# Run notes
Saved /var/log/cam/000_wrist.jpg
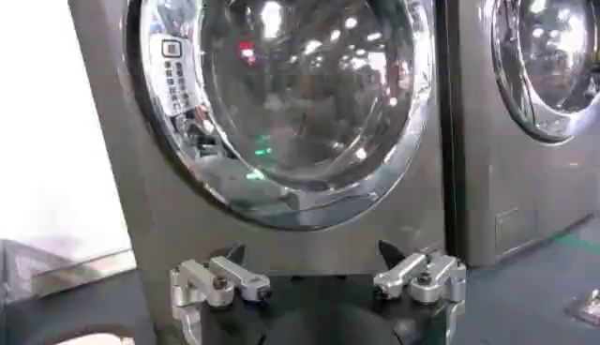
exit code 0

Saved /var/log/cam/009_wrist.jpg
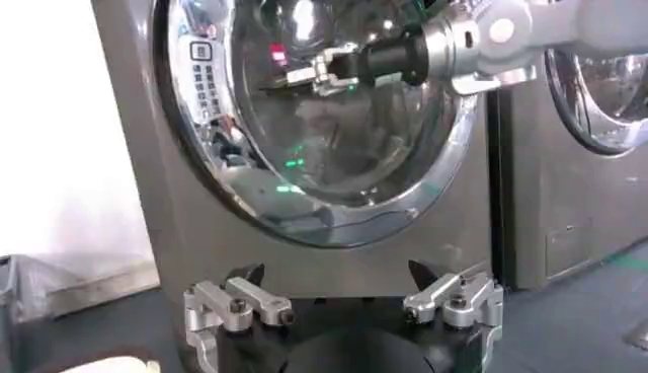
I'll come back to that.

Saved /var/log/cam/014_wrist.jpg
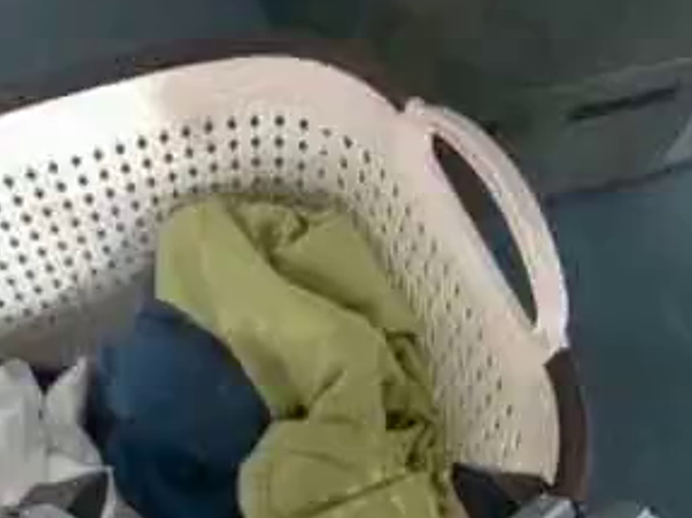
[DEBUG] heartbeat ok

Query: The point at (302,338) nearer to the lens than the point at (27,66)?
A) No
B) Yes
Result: B
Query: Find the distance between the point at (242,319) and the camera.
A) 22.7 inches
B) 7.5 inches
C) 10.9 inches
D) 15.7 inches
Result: D
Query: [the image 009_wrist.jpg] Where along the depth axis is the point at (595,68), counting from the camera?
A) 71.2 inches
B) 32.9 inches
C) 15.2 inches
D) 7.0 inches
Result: B
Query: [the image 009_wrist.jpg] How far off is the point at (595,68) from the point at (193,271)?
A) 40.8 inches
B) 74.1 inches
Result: A
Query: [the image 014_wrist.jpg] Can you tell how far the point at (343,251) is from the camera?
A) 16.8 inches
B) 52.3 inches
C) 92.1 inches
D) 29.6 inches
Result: A
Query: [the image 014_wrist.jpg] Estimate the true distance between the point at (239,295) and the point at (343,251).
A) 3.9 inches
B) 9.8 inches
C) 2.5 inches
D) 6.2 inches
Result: C
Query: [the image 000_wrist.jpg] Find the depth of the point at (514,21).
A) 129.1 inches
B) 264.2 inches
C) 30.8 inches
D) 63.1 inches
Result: C
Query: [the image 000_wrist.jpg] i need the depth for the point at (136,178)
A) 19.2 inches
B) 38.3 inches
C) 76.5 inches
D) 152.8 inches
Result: A
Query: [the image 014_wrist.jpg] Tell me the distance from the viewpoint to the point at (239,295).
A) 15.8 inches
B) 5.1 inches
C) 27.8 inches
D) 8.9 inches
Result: A
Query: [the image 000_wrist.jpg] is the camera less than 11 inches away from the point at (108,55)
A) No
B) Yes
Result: A
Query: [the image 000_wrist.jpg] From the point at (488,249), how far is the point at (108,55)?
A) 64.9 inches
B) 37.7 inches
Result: B
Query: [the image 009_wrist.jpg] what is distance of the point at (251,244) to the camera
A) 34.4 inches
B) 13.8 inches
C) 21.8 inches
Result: C
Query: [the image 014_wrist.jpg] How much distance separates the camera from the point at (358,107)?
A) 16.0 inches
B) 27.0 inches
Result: A
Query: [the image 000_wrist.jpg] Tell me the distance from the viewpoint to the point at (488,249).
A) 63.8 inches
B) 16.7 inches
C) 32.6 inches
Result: C
